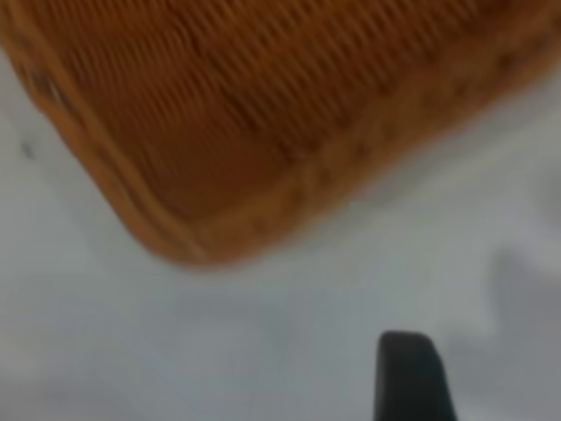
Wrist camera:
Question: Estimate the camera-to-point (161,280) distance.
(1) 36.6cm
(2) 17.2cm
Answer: 1

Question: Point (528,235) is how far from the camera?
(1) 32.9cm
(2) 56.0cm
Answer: 1

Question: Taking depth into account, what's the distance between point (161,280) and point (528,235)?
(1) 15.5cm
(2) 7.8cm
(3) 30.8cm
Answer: 1

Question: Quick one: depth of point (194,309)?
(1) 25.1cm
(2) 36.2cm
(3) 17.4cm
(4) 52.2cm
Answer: 2

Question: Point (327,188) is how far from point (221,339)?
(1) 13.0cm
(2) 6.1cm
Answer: 1

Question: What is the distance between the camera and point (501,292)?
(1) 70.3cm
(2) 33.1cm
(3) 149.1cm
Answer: 2

